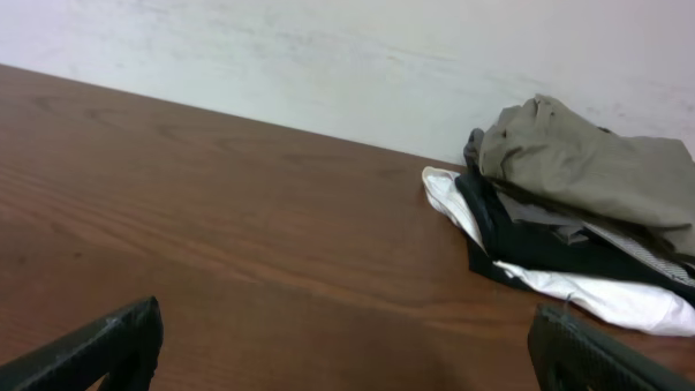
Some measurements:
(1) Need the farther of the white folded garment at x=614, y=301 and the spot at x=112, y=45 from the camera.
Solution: the spot at x=112, y=45
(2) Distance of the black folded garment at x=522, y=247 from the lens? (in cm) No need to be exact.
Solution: roughly 36 cm
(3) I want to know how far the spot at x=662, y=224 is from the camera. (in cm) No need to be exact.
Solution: roughly 34 cm
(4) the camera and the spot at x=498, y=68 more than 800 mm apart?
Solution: no
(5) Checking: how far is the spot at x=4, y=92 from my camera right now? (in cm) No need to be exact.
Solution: roughly 55 cm
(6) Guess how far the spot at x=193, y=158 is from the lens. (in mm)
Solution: roughly 483 mm
